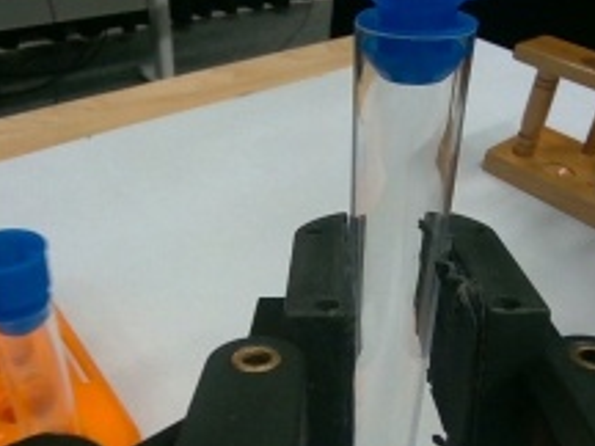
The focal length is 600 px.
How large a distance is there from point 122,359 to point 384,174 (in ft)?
0.700

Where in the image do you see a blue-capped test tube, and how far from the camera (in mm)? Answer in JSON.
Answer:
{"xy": [409, 257], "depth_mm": 74}

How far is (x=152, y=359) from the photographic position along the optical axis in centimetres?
25.4

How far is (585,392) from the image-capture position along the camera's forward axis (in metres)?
0.062

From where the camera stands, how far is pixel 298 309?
7.7 cm

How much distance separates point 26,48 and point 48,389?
2.198 m

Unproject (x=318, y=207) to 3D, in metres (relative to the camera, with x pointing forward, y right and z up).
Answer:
(0.352, 0.013, 0.009)

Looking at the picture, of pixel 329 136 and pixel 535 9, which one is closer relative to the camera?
pixel 329 136

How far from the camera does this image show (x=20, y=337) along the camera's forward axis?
135 mm

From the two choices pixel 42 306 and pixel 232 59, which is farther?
pixel 232 59

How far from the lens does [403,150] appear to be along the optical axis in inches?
2.55

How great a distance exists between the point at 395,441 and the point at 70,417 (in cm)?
10.1

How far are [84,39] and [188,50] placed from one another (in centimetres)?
36.7

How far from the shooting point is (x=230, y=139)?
41.0cm

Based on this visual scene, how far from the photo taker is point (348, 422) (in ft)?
0.275

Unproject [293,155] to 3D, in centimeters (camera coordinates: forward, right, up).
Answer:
(39.9, -0.2, 4.4)

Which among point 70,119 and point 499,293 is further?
point 70,119

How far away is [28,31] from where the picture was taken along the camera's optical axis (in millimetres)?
2045
